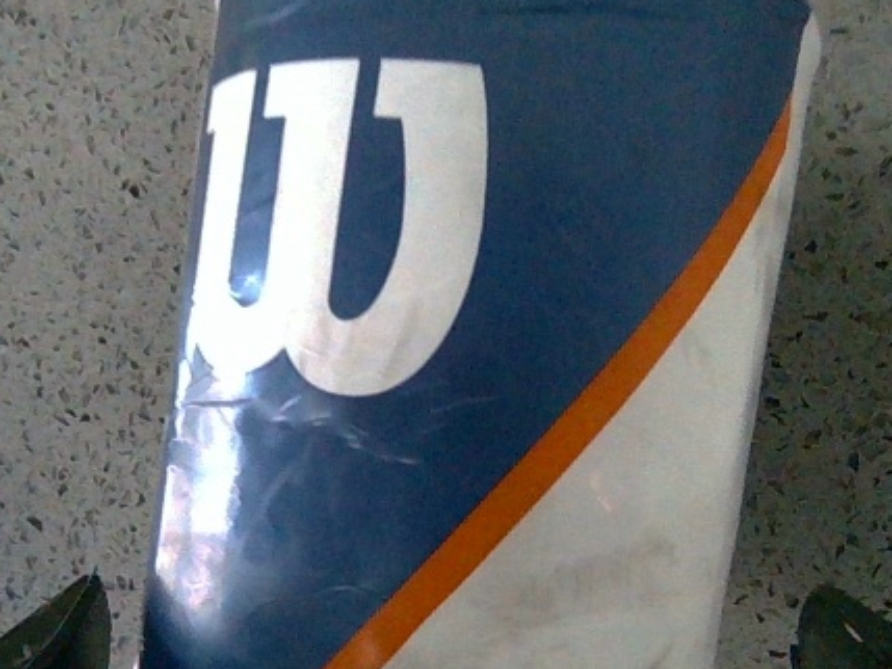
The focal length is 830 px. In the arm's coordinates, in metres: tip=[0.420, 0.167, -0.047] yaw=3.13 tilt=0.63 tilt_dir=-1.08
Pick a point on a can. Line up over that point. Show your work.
Can: at (477, 412)
Spot straight below the gripper: (436, 605)
Offset right in the image ≈ 0.011 m
Offset up in the image ≈ 0.022 m
Image right, in the arm's axes = (cos(yaw), sin(yaw)) = (cos(3.13), sin(3.13)) = (-1.000, 0.012)
Image up, in the arm's axes = (-sin(yaw), cos(yaw)) = (-0.012, -1.000)
Move = offset right * image right + offset up * image up = 0.011 * (-1.000, 0.012) + 0.022 * (-0.012, -1.000) = (-0.011, -0.022) m
New position = tip + move = (0.420, 0.167) + (-0.011, -0.022) = (0.409, 0.145) m
Distance to move = sqrt((-0.011)^2 + (-0.022)^2) = 0.025 m
Already lined up (within 0.02 m)? 0.025 >= 0.02, so no
